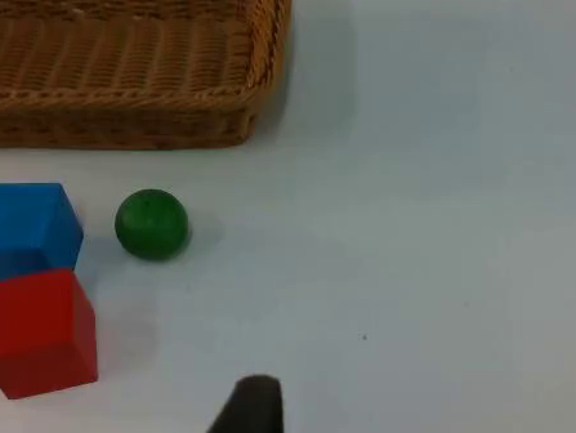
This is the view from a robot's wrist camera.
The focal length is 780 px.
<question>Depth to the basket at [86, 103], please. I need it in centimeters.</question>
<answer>That's 50.2 centimeters.</answer>
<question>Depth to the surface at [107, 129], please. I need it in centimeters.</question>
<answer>That's 54.0 centimeters.</answer>
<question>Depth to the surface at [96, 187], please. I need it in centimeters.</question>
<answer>That's 54.4 centimeters.</answer>
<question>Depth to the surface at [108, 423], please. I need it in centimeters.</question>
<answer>That's 43.1 centimeters.</answer>
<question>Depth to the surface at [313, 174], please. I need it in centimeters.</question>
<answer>That's 53.5 centimeters.</answer>
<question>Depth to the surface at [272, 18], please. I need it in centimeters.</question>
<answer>That's 55.0 centimeters.</answer>
